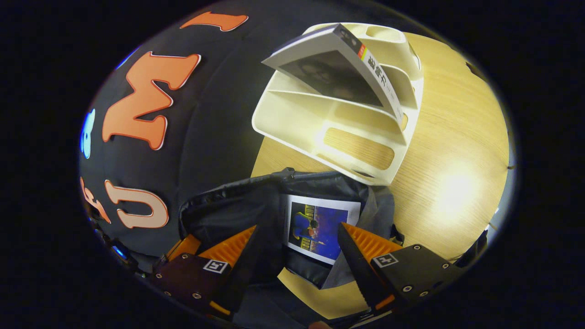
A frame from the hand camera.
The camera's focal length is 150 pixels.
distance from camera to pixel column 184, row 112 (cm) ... 33
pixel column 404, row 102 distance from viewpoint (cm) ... 19
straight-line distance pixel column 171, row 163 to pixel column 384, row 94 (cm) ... 61
